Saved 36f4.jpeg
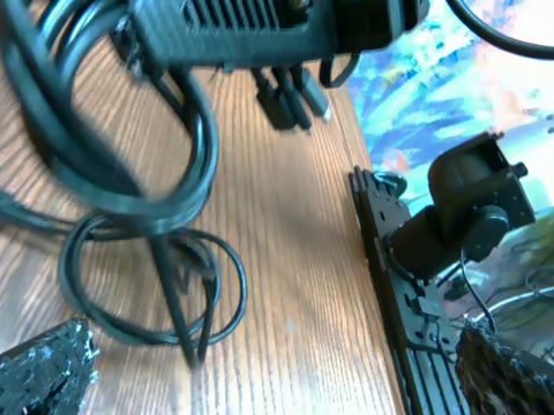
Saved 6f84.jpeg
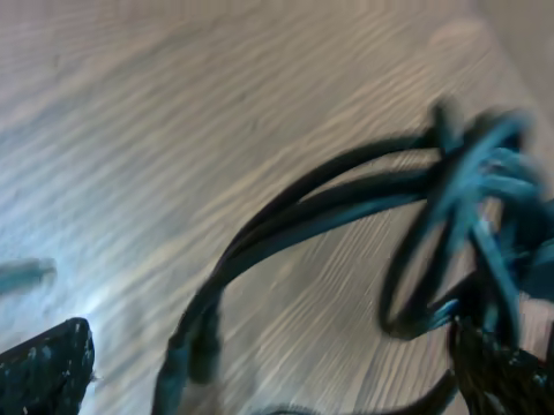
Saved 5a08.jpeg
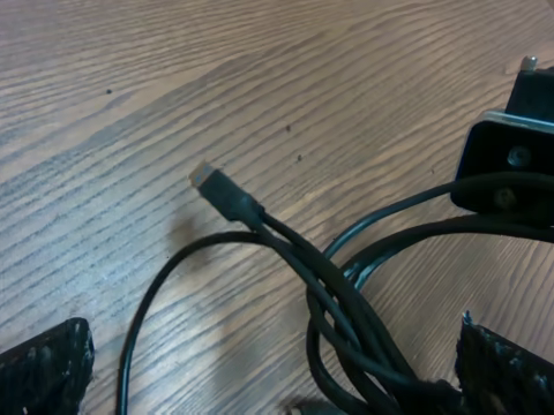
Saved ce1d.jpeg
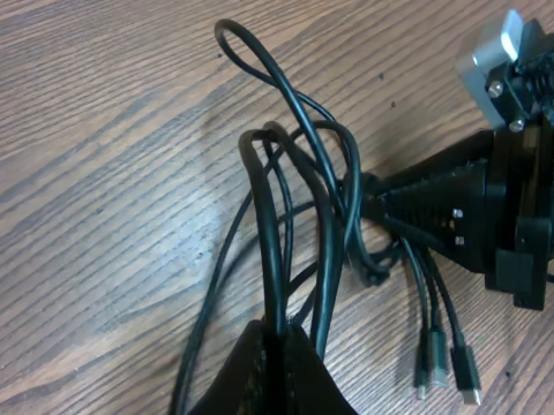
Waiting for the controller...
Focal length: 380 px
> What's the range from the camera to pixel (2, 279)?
21.4 cm
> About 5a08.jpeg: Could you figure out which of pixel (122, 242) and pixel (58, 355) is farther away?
Pixel (122, 242)
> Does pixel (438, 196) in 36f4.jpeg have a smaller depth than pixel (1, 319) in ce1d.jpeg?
No
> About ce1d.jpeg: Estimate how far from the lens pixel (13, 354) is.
20.5 cm
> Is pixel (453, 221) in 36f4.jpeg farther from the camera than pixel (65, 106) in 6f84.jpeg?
Yes
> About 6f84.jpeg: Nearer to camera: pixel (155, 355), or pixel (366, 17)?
Pixel (155, 355)
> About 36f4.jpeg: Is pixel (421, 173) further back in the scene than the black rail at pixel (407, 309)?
Yes
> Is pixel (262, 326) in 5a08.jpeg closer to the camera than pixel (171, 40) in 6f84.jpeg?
Yes
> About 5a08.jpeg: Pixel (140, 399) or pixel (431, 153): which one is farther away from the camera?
Pixel (431, 153)
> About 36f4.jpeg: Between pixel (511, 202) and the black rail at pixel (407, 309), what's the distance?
13.6 cm
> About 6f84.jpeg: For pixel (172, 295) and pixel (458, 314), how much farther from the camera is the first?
11.6 cm
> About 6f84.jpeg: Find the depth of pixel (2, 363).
6.8 cm
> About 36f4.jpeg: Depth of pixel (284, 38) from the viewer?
13.1 cm
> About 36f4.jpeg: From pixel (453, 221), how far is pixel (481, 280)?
143.2 cm
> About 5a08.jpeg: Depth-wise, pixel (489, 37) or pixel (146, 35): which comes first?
Pixel (146, 35)
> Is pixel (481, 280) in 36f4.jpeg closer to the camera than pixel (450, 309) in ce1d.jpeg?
No
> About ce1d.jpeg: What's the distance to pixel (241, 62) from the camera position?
27.7 cm
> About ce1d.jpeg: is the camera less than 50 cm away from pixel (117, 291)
Yes
